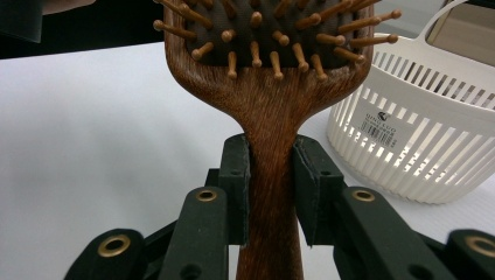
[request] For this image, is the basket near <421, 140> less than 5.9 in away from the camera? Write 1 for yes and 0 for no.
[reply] 0
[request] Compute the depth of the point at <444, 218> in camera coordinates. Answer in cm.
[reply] 21.6 cm
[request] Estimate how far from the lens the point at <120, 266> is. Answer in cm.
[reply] 5.0 cm
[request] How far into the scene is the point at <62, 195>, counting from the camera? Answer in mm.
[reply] 196 mm
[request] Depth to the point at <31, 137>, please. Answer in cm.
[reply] 24.2 cm
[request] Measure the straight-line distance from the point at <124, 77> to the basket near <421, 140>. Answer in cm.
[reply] 35.1 cm
